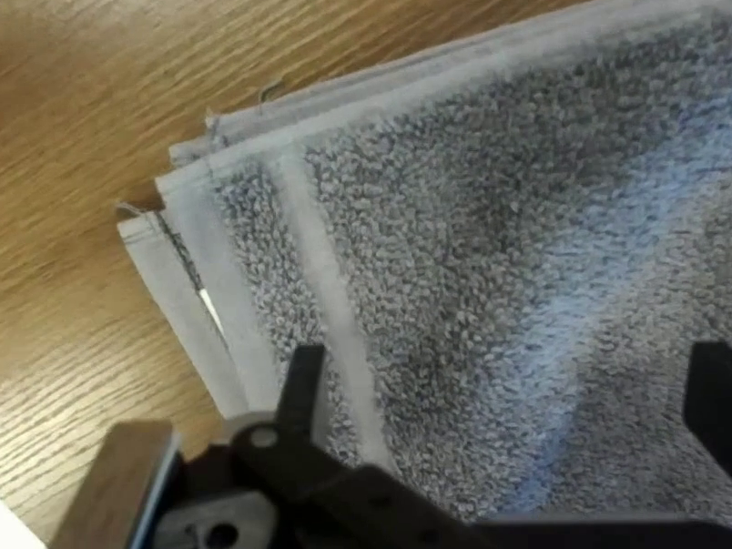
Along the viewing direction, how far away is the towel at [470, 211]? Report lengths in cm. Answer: 18.4
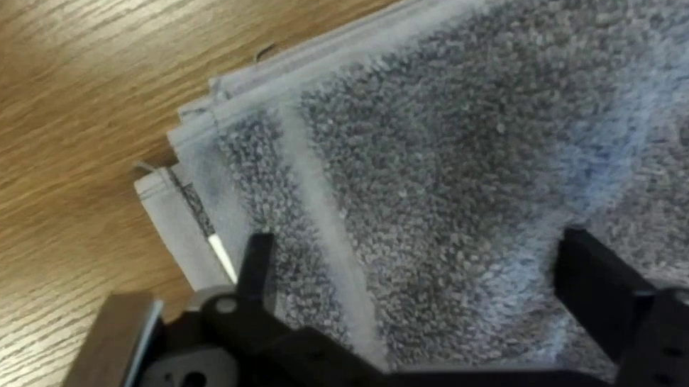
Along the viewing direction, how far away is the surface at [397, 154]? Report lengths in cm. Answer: 16.3
